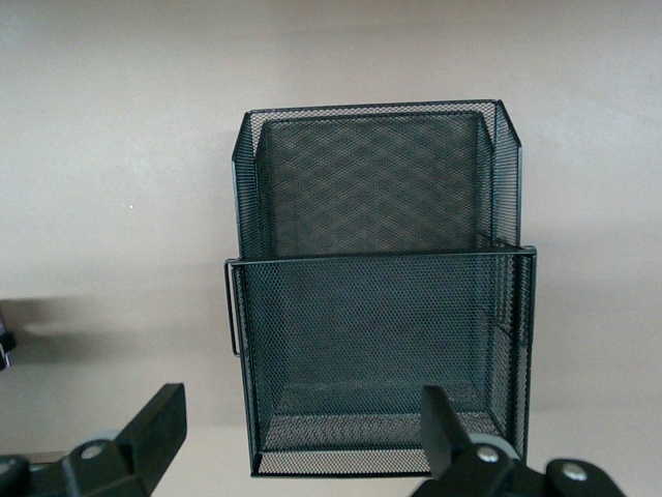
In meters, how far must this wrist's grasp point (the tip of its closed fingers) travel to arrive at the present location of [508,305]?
0.26

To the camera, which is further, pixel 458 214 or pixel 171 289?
pixel 171 289

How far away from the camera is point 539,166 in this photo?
1.488ft

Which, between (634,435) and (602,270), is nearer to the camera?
(602,270)

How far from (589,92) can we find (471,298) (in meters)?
0.26

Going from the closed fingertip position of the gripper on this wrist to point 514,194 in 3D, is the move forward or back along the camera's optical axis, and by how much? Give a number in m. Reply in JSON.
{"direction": "forward", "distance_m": 0.180}

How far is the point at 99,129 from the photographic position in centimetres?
46.7

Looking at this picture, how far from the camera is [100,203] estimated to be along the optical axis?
1.578 ft

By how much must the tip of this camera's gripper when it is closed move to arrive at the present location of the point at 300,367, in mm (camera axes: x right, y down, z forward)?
(-29, 81, 318)

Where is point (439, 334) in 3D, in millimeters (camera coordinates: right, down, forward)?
(124, 99, 469)

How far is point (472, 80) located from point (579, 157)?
0.15 m

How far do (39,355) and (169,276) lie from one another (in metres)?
0.21

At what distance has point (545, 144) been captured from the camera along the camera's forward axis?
450mm

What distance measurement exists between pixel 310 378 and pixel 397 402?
0.11 m

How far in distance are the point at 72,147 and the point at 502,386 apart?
1.787 ft

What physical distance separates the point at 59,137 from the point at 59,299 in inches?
7.91

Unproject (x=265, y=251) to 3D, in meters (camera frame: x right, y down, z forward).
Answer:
(-0.076, 0.001, 0.450)

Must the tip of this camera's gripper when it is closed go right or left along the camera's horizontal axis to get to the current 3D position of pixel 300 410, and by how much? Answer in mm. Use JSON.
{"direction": "left", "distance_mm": 27}

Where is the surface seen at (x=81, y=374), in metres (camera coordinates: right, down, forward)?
(-0.330, 0.162, 0.518)

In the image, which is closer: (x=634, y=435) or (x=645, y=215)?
(x=645, y=215)

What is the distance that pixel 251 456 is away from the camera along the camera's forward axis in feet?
1.20

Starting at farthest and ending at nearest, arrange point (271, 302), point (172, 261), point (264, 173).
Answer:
1. point (172, 261)
2. point (264, 173)
3. point (271, 302)

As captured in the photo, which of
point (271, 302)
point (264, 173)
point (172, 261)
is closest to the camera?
point (271, 302)

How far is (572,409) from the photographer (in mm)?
498

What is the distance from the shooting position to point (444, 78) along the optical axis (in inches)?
17.43

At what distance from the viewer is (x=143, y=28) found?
0.45 m

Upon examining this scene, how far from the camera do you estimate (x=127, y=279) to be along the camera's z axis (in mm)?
495
